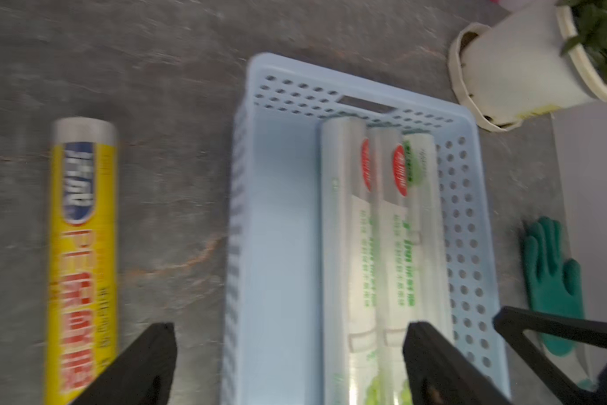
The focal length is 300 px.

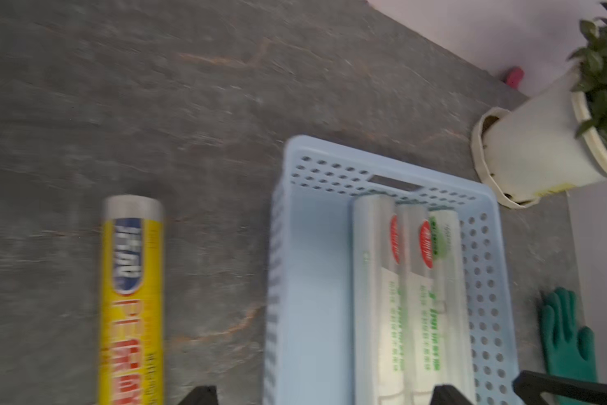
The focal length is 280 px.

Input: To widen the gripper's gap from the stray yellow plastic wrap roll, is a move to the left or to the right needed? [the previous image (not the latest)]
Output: right
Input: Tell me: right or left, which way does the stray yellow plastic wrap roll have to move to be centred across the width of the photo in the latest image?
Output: right
